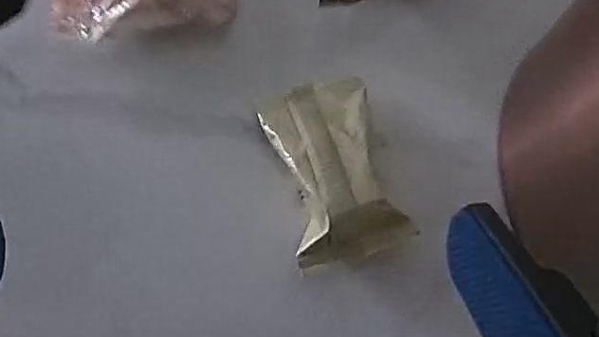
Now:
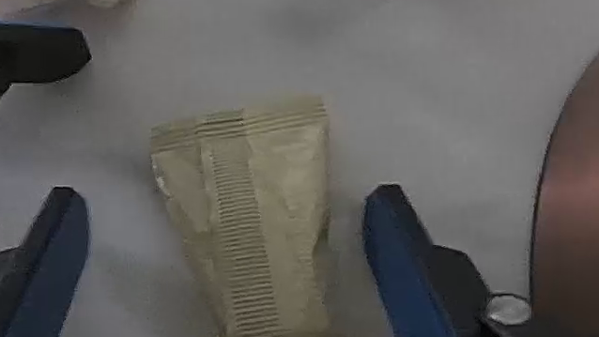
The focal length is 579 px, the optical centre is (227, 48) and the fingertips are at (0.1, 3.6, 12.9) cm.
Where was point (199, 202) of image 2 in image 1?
[293, 138]
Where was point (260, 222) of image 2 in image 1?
[332, 147]
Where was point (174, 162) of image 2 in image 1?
[273, 117]
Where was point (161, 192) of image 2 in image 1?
[268, 134]
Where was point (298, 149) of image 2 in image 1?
[349, 105]
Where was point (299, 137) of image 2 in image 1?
[349, 99]
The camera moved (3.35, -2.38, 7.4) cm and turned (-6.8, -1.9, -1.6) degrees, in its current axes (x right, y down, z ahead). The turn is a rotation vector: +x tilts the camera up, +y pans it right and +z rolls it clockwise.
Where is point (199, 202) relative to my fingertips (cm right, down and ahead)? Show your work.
In image 1: (293, 138)
Lens distortion: small
Corrected for the turn = (293, 138) rotated by (6.8, 1.9, 1.6) degrees = (310, 71)
Shift in y = 71 - 202 = -131 px
Pixels from centre = 71 - 48 = 23 px
Depth = (focal length × move down - pixels from centre × move ahead) / shift = (579 × (-2.38) - 23 × 7.4) / (-131) = (-1378.02 - 170.2) / (-131) = -1548.22 / (-131) = 11.8 cm
Right of the camera = (x - centre x) × depth / focal length = (199 - 227) × 11.8 / 579 = -0.6 cm
Down from the camera = (y - centre y) × depth / focal length = (202 - 48) × 11.8 / 579 = 3.1 cm
Offset = (right, down, depth) - fingertips = (-0.6, 3.1, 11.8) - (0.1, 3.6, 12.9) = (-0.7, -0.5, -1.1) cm
Is that point where the fingertips would close? yes
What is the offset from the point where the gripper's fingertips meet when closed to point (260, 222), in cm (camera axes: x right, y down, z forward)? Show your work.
In image 1: (332, 147)
Lens distortion: small
Corrected for the turn = (332, 147) rotated by (6.8, 1.9, 1.6) degrees = (349, 81)
Shift in y = 81 - 222 = -141 px
Pixels from centre = 81 - 48 = 33 px
Depth = (focal length × move down - pixels from centre × move ahead) / shift = (579 × (-2.38) - 33 × 7.4) / (-141) = (-1378.02 - 244.2) / (-141) = -1622.22 / (-141) = 11.5 cm
Right of the camera ≈ 0.7 cm
Down from the camera ≈ 3.6 cm
Offset = (right, down, depth) - fingertips = (0.7, 3.6, 11.5) - (0.1, 3.6, 12.9) = (0.6, 0.0, -1.4) cm
Is that point where the fingertips would close? yes
